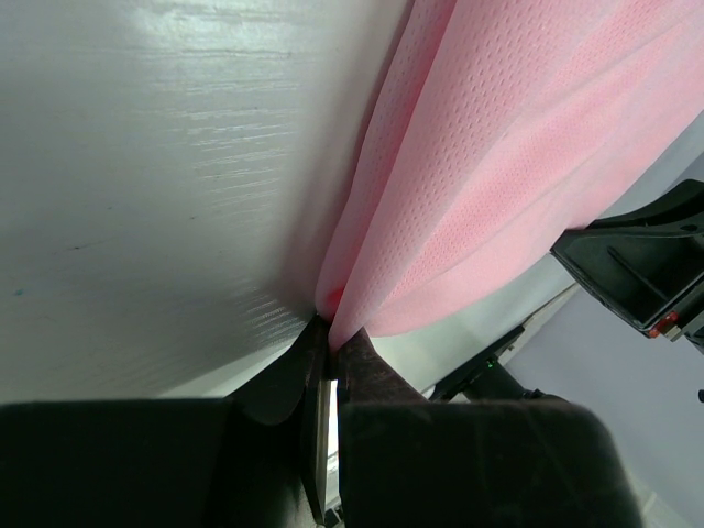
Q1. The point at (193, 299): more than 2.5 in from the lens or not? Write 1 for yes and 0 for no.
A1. 1

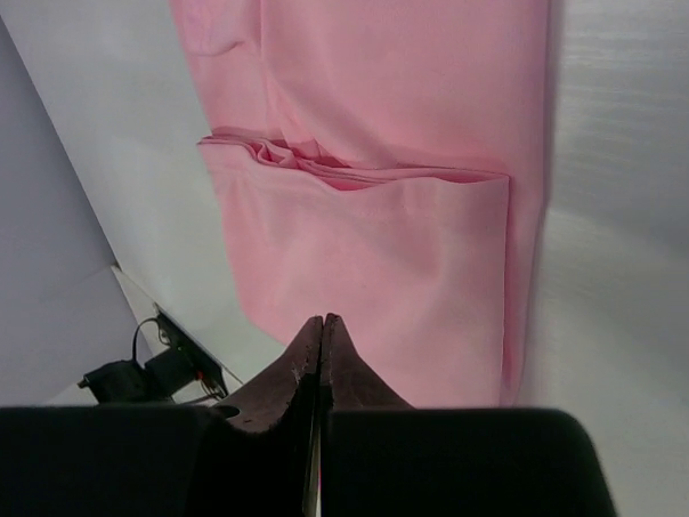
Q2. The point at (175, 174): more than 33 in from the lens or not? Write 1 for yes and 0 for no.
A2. 0

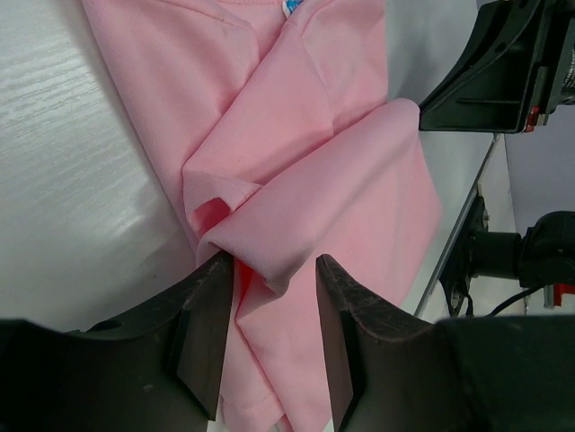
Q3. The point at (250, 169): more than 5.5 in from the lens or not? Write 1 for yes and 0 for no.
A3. 1

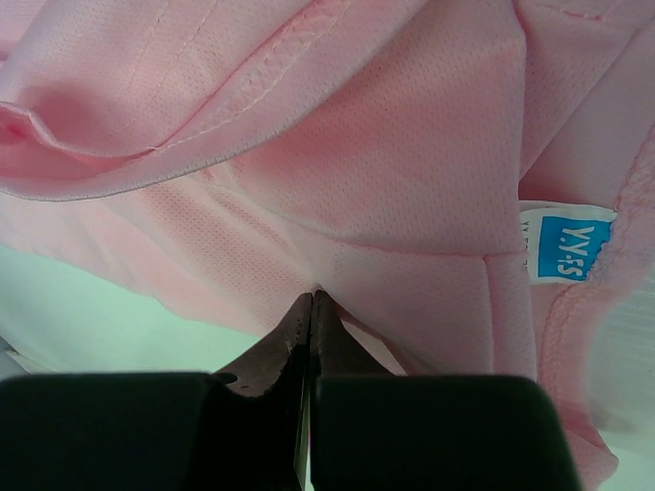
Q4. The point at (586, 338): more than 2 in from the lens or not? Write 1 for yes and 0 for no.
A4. 1

